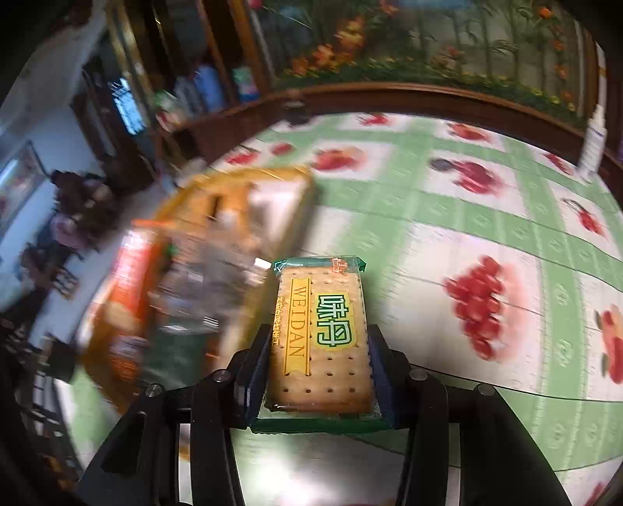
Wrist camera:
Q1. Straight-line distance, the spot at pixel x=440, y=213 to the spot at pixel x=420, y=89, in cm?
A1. The distance is about 97.0 cm.

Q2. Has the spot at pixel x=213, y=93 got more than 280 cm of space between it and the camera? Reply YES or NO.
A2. NO

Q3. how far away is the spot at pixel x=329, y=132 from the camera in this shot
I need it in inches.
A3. The camera is 16.5 in from the spot at pixel x=329, y=132.

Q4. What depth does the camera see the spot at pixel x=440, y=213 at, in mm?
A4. Roughly 220 mm.

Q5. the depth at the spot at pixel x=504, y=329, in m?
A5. Somewhere near 0.133 m.

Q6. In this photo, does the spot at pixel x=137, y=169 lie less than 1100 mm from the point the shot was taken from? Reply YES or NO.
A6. NO

